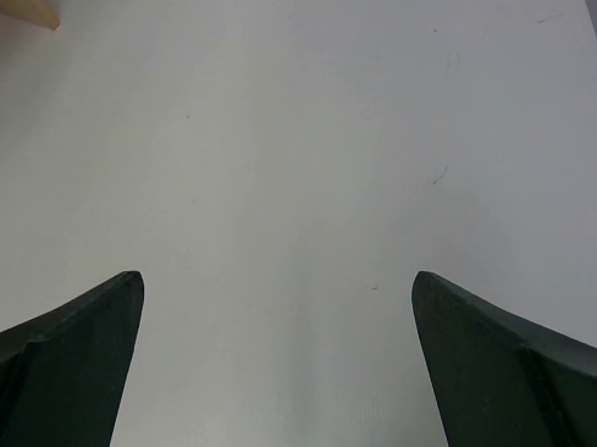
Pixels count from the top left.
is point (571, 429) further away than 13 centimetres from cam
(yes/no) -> no
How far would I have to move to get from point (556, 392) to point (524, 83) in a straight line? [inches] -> 19.6 inches
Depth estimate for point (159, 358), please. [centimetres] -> 45.0 centimetres
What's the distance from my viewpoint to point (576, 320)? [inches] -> 15.7 inches
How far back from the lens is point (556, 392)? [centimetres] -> 7.5 centimetres
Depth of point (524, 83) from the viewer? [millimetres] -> 500 millimetres
